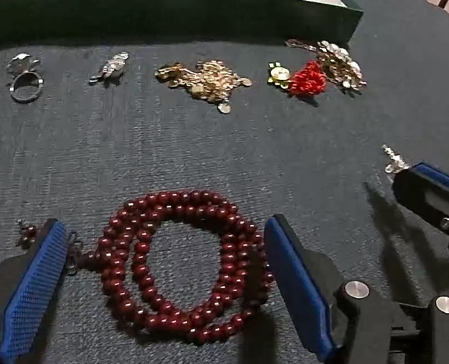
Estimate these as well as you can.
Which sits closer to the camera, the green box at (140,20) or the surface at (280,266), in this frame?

the surface at (280,266)

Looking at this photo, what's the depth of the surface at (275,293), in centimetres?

13.5 centimetres

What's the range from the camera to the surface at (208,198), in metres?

0.143 metres

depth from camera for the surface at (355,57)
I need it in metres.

0.256 metres

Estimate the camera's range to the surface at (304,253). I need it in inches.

3.9 inches

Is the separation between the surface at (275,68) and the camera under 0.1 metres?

no

